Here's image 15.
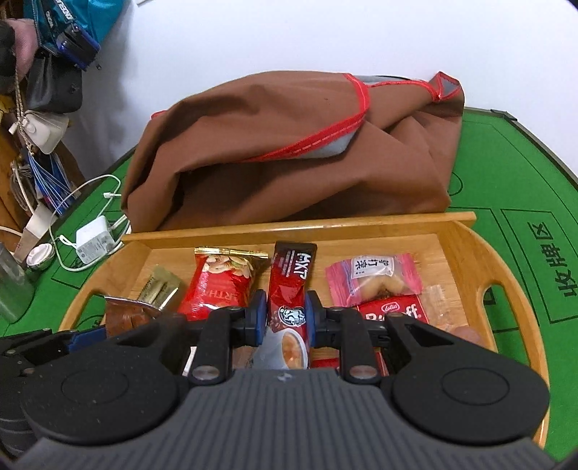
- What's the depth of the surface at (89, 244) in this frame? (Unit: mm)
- roughly 280 millimetres
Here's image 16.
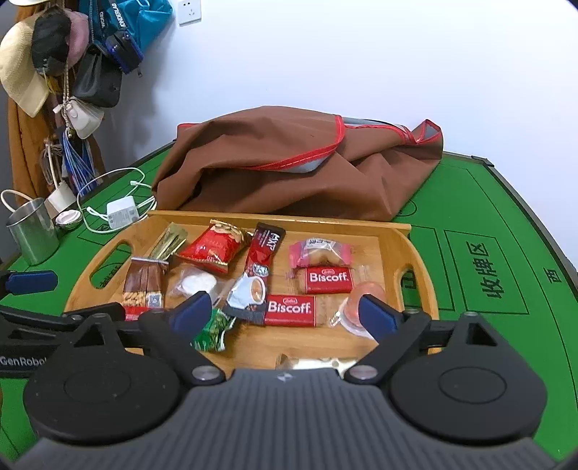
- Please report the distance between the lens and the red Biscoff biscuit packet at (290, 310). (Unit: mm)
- roughly 231 millimetres
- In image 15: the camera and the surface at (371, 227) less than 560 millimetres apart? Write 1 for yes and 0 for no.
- 1
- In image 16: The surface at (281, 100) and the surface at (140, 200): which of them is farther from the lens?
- the surface at (281, 100)
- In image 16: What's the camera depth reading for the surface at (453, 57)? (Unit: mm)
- roughly 497 millimetres
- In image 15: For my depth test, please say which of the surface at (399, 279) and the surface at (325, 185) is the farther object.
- the surface at (325, 185)
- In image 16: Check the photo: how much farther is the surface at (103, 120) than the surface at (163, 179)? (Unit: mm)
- roughly 539 millimetres
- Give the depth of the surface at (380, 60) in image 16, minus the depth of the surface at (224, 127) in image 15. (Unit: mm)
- 334 millimetres
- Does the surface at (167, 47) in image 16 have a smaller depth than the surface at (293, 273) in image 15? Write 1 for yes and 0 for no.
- 0
